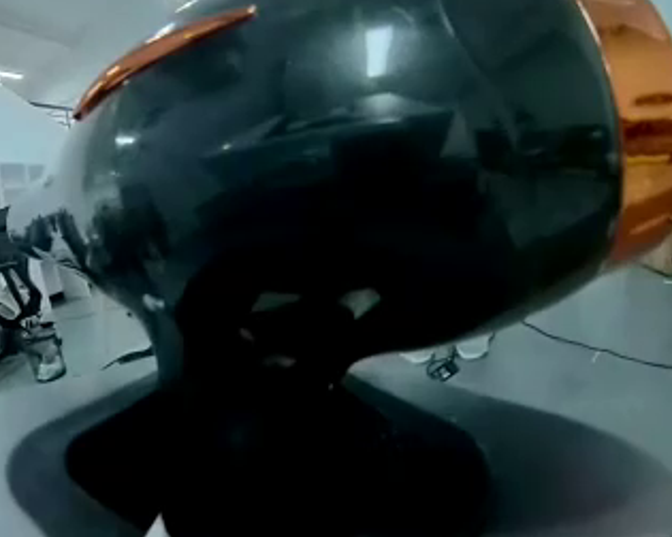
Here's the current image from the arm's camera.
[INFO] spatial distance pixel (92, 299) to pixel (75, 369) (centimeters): 205
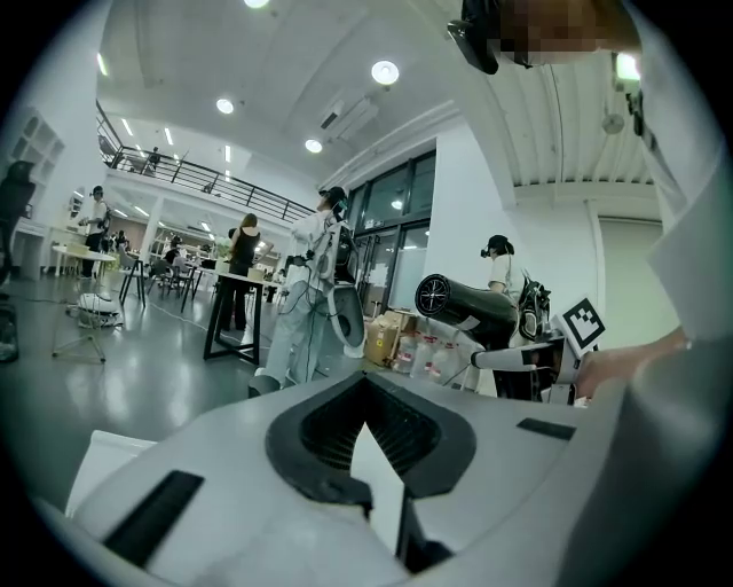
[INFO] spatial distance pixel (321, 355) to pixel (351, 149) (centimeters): 575
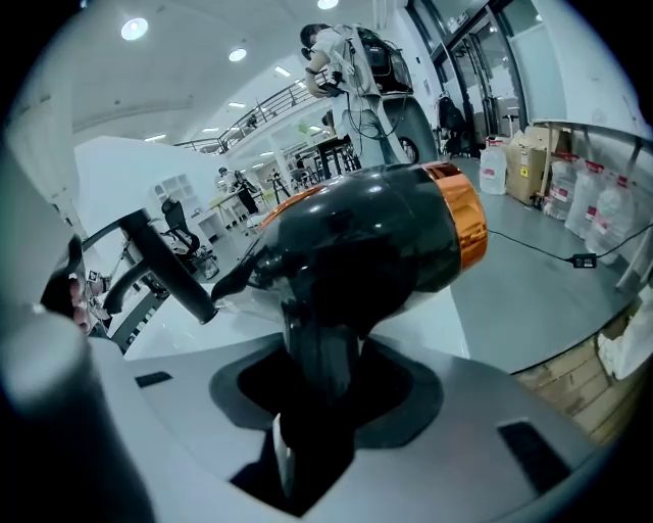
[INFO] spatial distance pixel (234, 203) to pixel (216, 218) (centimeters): 80
